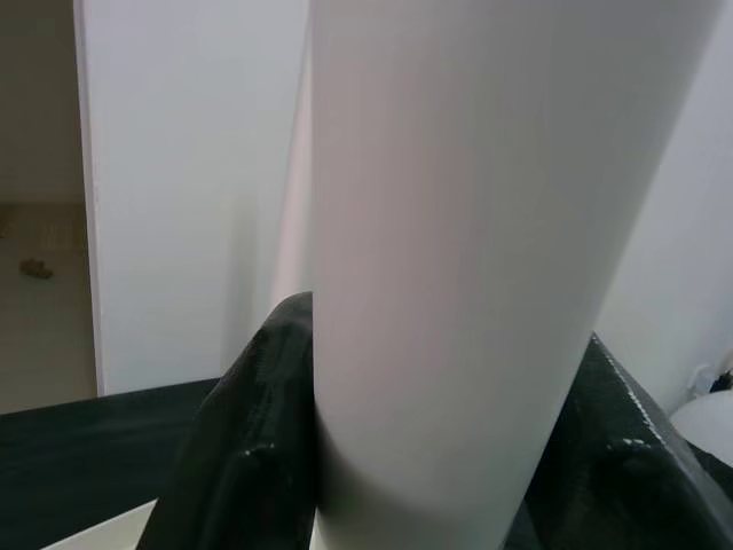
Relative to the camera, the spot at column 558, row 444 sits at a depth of 0.061 m.
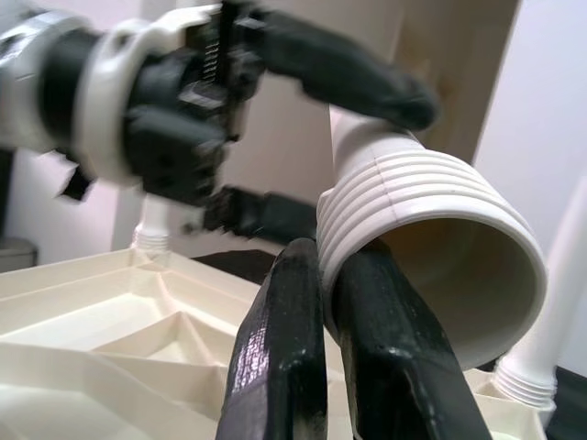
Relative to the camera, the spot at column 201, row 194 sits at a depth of 0.135 m.
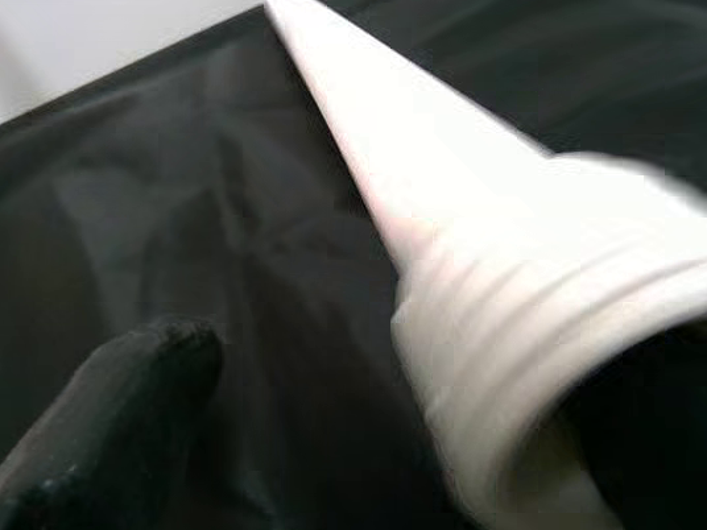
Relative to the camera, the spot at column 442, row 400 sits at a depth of 0.071 m.
